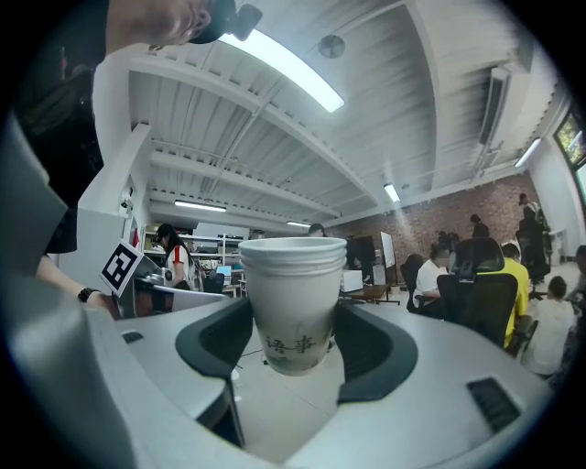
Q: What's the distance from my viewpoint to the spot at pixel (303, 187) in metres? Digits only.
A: 3.25
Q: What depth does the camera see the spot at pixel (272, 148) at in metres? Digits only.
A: 2.01
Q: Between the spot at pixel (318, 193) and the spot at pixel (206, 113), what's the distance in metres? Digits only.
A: 2.98
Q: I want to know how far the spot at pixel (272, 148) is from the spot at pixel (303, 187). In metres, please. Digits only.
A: 1.40
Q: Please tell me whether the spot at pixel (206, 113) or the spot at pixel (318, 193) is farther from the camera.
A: spot at pixel (318, 193)
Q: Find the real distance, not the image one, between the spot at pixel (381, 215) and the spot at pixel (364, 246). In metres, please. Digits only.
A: 1.34
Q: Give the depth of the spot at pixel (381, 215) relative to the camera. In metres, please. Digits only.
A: 4.02
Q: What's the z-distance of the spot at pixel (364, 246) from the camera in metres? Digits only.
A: 3.59
